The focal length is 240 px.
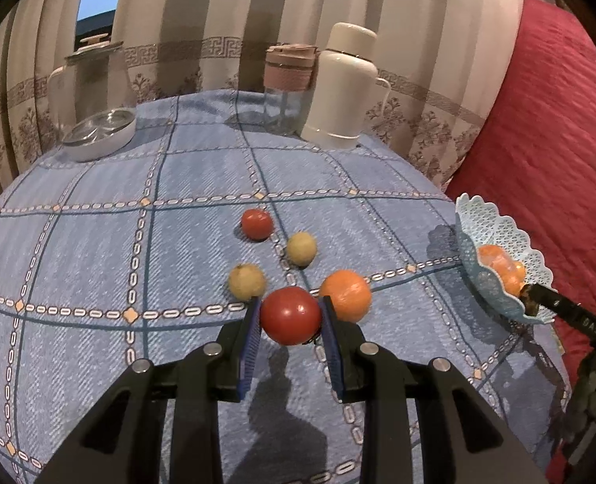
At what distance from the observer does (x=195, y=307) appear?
0.156m

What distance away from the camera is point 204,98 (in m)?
0.407

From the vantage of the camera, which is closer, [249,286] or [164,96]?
[249,286]

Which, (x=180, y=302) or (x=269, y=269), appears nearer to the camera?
(x=180, y=302)

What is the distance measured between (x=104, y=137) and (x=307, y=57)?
13.96 inches

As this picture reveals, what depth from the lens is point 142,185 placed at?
0.767 ft

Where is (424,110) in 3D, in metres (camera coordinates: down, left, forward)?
(-0.444, -0.433, 0.654)

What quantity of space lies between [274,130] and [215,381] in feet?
1.471

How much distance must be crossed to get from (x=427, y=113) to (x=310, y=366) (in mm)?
847

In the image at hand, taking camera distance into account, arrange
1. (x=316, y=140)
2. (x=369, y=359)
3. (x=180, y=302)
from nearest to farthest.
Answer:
(x=369, y=359)
(x=180, y=302)
(x=316, y=140)

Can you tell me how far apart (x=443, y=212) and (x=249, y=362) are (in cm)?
37.2

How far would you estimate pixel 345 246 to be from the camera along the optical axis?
0.764ft

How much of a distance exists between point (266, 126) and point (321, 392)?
451 millimetres

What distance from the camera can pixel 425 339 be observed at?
0.171 metres

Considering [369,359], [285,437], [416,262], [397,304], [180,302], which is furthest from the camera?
[416,262]

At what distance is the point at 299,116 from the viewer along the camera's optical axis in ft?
1.375

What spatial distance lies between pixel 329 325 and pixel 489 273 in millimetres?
187

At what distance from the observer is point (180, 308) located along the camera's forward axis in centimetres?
15.2

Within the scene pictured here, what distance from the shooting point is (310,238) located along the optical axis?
0.659ft

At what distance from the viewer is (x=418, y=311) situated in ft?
0.623

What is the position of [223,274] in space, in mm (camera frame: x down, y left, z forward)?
(26, 58, 182)

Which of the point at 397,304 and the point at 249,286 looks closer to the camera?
the point at 249,286

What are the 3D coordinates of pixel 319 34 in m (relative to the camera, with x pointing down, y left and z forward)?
(-0.488, -0.056, 0.414)
